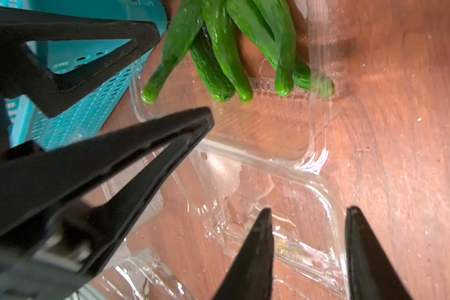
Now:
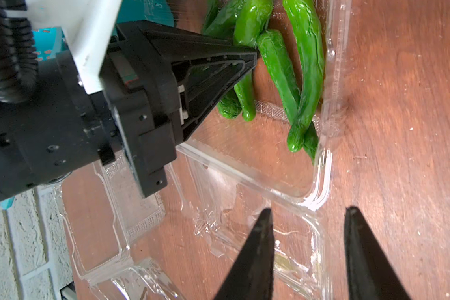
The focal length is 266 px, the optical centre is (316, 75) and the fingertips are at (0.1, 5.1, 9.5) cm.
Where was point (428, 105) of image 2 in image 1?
[439, 92]
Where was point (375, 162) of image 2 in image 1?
[378, 155]
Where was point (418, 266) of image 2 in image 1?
[425, 267]
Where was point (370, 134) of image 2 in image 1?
[373, 125]
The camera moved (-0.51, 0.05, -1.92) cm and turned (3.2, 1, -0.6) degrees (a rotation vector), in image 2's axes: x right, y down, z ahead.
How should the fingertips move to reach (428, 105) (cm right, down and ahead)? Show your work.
Same point in image 1: (439, 92)
Lens distortion: small
Without the rotation = (439, 92) rotated by (-3.2, -1, 0.6) degrees = (434, 108)
Shift in x = 434 - 428 = 6 px, too small to triangulate
Depth ≈ 15.7 cm
Right of the camera ≈ 6.6 cm
Down from the camera ≈ 1.6 cm
From the fingertips = (right, down, depth) - fingertips = (6.6, 1.6, 15.7) - (0.1, 5.1, 9.5) = (6.5, -3.5, 6.2) cm
Between the fingers? no
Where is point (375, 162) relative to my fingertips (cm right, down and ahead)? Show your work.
Same point in image 1: (378, 155)
Lens distortion: small, but non-square pixels can throw off triangulation
Depth ≈ 17.8 cm
Right of the camera ≈ 4.0 cm
Down from the camera ≈ 5.4 cm
From the fingertips = (right, down, depth) - fingertips = (4.0, 5.4, 17.8) - (0.1, 5.1, 9.5) = (3.9, 0.3, 8.3) cm
Between the fingers? no
